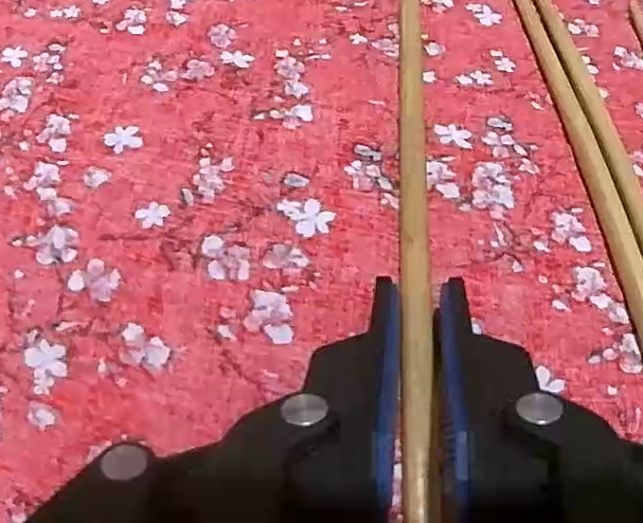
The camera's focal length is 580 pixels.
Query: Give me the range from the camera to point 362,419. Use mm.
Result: About 81 millimetres.
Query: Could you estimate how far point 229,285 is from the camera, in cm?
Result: About 13.3 centimetres.
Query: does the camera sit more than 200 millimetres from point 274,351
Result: no
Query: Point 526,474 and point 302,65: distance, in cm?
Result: My estimate is 13.6 centimetres.
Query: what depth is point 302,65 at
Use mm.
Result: Somewhere near 169 millimetres.
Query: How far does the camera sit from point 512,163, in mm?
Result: The camera is 154 millimetres from point 512,163.
